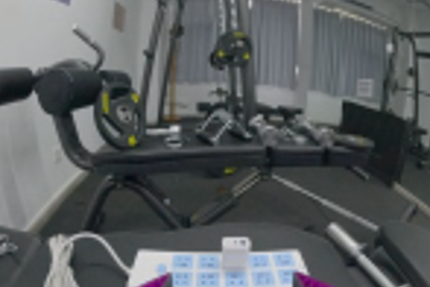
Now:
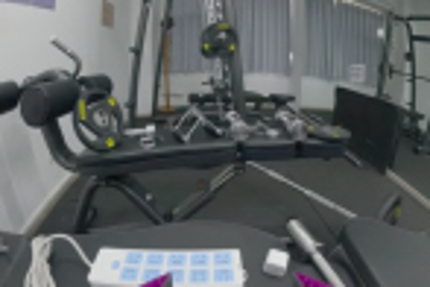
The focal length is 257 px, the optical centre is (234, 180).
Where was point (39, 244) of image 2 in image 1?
[59, 245]
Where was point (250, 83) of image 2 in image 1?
[259, 94]
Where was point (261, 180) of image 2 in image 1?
[276, 189]
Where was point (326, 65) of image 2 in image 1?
[330, 81]
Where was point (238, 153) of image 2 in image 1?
[267, 158]
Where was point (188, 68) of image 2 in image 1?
[194, 78]
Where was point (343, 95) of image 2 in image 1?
[350, 109]
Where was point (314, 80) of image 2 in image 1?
[319, 95]
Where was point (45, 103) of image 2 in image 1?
[69, 90]
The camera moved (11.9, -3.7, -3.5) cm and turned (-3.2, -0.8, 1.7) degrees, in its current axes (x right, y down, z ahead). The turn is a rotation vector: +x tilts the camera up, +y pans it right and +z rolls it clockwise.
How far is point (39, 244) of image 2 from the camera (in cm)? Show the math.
Match in image 1: (59, 245)
Lens distortion: too large to triangulate
Depth ≈ 43.0 cm
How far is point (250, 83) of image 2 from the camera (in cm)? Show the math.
Match in image 1: (259, 94)
Lens distortion: too large to triangulate
Depth ≈ 444.3 cm
